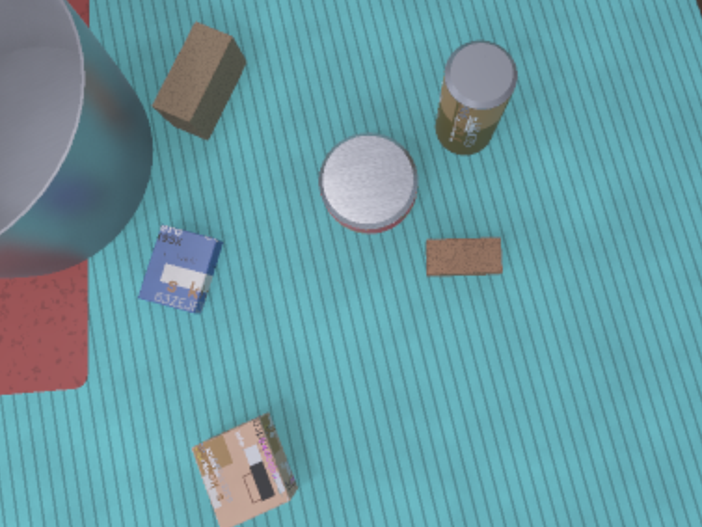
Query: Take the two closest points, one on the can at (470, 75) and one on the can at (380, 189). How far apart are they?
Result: 1.3 in
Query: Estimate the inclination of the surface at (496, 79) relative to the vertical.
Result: 90°
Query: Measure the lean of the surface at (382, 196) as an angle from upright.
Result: 90°
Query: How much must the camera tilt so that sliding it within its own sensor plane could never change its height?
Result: 7°
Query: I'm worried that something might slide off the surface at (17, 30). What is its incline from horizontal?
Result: 84°
